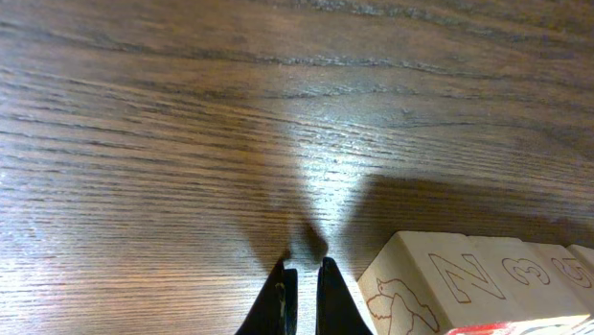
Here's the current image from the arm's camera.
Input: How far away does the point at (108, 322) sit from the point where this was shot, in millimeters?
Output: 93 mm
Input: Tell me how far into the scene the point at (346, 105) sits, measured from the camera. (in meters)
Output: 0.064 m
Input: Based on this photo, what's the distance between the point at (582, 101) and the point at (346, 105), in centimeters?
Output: 6.3 cm
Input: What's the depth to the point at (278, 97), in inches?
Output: 2.4 in
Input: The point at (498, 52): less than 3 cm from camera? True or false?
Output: false
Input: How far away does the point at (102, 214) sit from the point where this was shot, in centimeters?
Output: 6.8 cm
